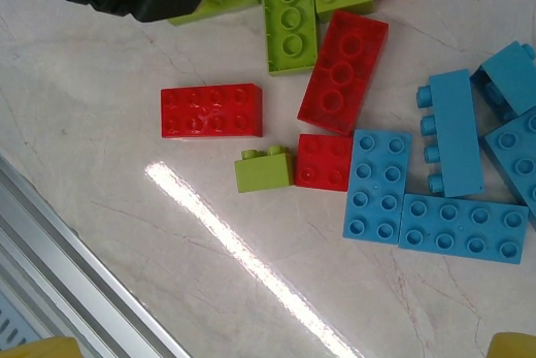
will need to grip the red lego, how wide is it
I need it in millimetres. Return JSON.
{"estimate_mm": 31}
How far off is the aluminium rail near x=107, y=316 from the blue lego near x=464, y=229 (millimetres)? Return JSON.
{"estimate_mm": 259}
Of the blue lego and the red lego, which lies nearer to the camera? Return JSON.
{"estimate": "blue lego"}
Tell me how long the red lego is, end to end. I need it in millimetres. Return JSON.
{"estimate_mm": 67}
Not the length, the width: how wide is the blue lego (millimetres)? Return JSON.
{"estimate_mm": 31}
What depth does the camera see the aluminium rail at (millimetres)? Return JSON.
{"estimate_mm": 310}
